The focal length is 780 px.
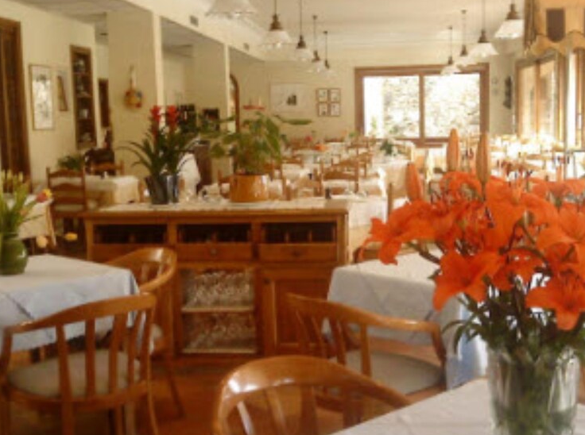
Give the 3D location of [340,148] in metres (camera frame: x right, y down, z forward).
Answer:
(0.81, -1.16, 13.16)

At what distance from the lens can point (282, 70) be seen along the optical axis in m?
16.9

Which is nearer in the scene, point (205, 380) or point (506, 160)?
point (506, 160)

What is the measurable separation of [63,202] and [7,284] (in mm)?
4869

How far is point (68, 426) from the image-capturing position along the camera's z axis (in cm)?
295

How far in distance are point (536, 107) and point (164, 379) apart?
10.9 metres

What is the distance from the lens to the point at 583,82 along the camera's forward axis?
1049 centimetres

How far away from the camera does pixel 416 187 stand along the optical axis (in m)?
1.46

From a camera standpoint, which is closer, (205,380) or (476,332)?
(476,332)

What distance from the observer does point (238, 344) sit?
4.60m

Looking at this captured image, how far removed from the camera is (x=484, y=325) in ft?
4.50

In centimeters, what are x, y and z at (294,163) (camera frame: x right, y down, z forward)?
(3, -69, 999)

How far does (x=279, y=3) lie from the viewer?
11511 mm

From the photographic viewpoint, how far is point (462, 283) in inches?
50.5

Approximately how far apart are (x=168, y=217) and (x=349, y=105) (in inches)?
501

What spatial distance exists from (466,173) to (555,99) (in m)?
11.7

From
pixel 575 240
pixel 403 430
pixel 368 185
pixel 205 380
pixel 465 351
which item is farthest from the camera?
pixel 368 185

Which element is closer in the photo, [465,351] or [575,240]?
[575,240]

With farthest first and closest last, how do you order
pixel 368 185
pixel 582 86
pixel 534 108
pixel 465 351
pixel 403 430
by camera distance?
1. pixel 534 108
2. pixel 582 86
3. pixel 368 185
4. pixel 465 351
5. pixel 403 430

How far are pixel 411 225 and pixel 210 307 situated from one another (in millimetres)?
3294

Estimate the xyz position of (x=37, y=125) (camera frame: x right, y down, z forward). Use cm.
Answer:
(-299, -108, 920)

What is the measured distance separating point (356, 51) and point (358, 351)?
14.0 metres

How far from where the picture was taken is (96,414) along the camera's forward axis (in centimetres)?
393
